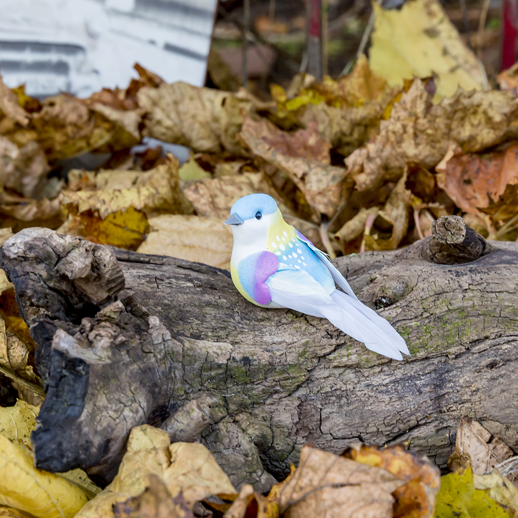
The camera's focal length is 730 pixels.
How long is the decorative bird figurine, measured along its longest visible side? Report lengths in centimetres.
11.7
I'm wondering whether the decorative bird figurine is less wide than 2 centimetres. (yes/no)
No.
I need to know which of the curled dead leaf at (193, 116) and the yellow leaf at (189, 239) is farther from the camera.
curled dead leaf
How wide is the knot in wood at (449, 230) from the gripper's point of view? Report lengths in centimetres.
1.9
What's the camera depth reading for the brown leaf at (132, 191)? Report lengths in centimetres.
50.3
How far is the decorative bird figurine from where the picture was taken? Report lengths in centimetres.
37.9
